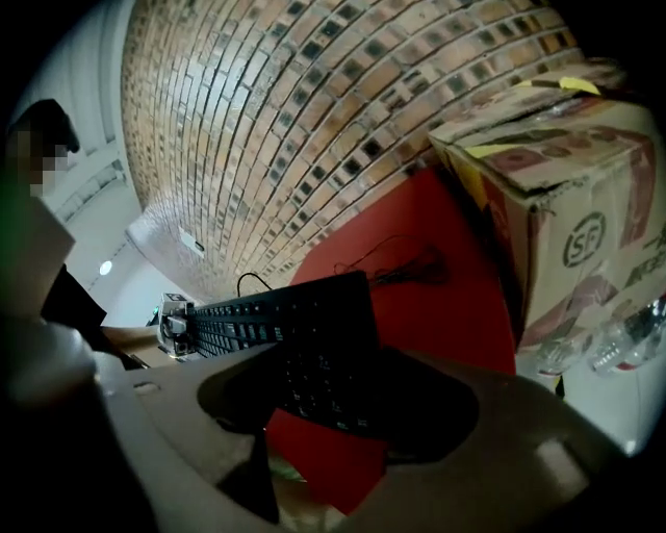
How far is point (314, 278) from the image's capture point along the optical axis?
1.519 feet

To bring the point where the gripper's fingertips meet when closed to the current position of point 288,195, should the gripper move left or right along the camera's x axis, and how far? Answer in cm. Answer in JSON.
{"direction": "left", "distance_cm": 16.5}

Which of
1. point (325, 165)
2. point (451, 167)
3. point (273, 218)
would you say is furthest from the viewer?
point (273, 218)

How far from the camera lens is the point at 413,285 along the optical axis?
183 millimetres

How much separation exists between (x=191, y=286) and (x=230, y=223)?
3.569 metres

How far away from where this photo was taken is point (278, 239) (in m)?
0.773

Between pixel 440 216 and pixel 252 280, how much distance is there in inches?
55.22

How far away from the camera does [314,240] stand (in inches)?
27.69

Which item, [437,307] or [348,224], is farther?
[348,224]

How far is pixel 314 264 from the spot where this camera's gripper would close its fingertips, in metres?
0.445

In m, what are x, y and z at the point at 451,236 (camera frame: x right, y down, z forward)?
(0.156, -0.041, 0.179)

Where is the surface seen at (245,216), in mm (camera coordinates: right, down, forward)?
(-447, -259, 707)

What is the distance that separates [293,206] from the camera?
23.20 inches

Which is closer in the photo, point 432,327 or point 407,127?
point 432,327

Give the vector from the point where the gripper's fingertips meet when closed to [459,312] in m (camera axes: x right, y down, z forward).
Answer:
(0.125, -0.010, 0.016)

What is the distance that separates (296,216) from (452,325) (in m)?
0.629

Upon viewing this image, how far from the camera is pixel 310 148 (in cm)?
40.4

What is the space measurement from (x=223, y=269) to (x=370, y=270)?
1544 millimetres

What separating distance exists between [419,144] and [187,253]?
217.5cm

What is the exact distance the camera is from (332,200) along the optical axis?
0.524 metres

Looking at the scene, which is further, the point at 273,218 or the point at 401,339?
the point at 273,218

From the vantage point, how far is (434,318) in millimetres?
139

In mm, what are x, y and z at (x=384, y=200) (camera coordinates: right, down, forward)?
(147, -195, 425)

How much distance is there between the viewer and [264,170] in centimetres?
49.4

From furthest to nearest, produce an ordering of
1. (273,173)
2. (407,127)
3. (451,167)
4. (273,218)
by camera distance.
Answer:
(273,218), (273,173), (407,127), (451,167)

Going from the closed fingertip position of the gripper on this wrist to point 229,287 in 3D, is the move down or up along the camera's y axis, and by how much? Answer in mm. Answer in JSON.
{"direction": "down", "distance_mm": 199}

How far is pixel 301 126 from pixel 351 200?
0.910 feet
